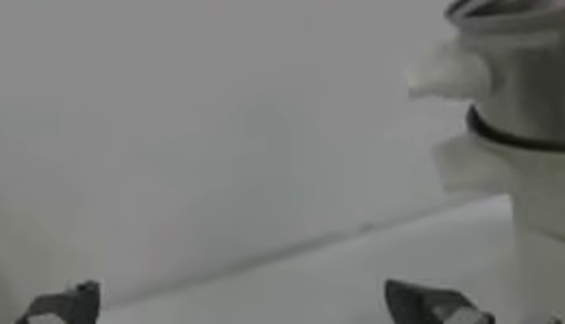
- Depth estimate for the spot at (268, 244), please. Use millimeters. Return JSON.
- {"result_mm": 753}
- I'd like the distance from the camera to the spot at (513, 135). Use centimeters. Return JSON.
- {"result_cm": 41.1}
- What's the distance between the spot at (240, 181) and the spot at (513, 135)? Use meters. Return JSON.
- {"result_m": 0.369}
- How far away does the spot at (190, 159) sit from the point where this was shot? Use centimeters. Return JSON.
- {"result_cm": 72.9}
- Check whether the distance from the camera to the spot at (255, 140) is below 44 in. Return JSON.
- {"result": true}
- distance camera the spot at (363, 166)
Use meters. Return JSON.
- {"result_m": 0.736}
